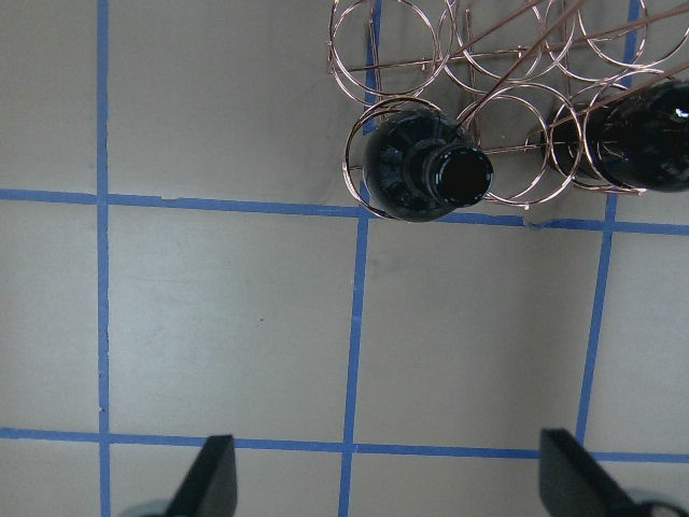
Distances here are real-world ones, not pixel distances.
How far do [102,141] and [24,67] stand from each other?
9.3 cm

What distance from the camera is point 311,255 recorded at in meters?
0.477

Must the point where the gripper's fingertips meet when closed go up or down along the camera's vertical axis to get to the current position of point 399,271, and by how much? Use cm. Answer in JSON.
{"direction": "up", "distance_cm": 4.4}

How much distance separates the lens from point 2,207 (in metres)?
0.462

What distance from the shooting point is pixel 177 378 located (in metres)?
0.492

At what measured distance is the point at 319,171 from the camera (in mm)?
466

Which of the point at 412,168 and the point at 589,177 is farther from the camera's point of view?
the point at 589,177

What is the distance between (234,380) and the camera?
494 millimetres

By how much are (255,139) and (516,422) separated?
1.253 feet

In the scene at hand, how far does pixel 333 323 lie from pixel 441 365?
117mm

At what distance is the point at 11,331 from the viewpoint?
0.480m

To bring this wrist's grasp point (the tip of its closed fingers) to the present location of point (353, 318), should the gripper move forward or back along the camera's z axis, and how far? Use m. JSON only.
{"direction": "forward", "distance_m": 0.328}

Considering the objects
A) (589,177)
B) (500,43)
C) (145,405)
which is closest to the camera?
(589,177)

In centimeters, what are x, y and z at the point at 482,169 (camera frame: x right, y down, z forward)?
(5.8, -3.8, 21.7)

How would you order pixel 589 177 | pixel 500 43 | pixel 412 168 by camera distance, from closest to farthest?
pixel 412 168 < pixel 589 177 < pixel 500 43

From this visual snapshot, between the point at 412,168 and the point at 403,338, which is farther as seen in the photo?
the point at 403,338

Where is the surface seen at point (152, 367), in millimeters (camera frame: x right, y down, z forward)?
(-195, 111, 489)

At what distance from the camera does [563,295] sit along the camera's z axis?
49.0cm

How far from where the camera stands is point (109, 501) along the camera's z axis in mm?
510

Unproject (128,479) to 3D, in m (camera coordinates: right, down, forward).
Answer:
(-0.227, 0.229, 0.506)

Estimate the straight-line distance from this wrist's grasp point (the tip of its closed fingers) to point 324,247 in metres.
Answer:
0.326

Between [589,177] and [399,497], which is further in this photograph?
[399,497]

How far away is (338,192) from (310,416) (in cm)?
22.6

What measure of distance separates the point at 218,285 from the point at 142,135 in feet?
0.509

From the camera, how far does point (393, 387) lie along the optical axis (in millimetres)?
499

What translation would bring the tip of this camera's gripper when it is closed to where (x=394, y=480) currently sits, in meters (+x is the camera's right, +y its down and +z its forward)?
(0.034, 0.173, 0.355)

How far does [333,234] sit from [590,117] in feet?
0.776
